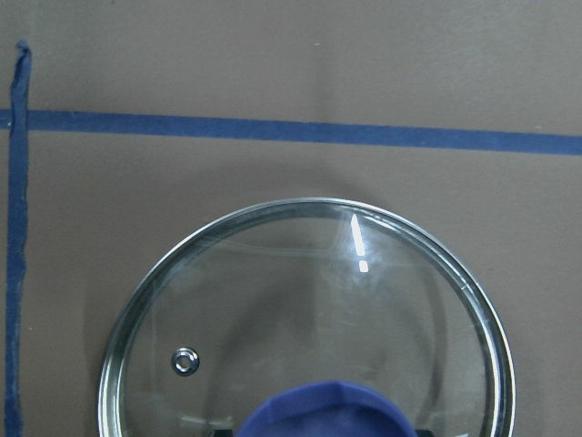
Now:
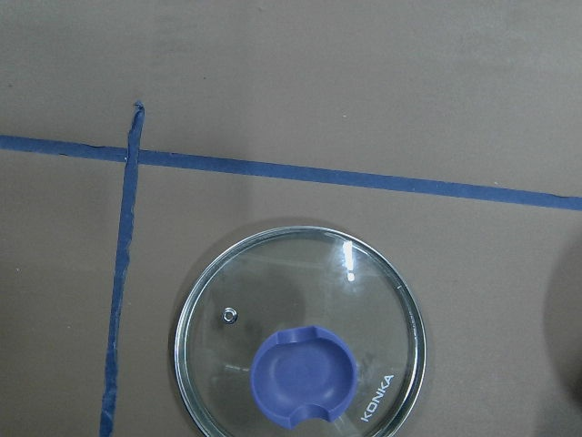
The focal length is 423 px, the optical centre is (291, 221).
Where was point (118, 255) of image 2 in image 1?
[9, 262]
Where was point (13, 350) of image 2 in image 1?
out of view
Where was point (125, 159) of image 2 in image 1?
[8, 125]
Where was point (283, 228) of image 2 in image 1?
[240, 209]
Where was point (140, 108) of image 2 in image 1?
[25, 52]
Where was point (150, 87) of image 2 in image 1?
[37, 20]
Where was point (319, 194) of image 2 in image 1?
[289, 158]
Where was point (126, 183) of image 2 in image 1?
[13, 159]
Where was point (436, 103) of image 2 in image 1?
[447, 18]
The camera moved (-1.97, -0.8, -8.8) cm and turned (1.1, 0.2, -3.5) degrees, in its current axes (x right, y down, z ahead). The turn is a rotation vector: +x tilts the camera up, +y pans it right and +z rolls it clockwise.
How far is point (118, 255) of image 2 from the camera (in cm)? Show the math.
In image 1: (9, 262)
Lens distortion: small
With the camera's turn undone = (9, 262) rotated by (-1.1, -0.2, 3.5) degrees = (4, 253)
Shift in x = 4 - 118 = -114 px
Pixels from centre = 4 - 291 = -287 px
Depth = (focal length × move right - pixels from centre × move ahead) / shift = (423 × (-1.97) - (-287) × (-8.8)) / (-114) = (-833.31 - 2525.6) / (-114) = -3358.91 / (-114) = 29.5 cm
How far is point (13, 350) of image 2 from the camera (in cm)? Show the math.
In image 1: out of view, so can't triangulate
Depth by eye ≈ 29.1 cm
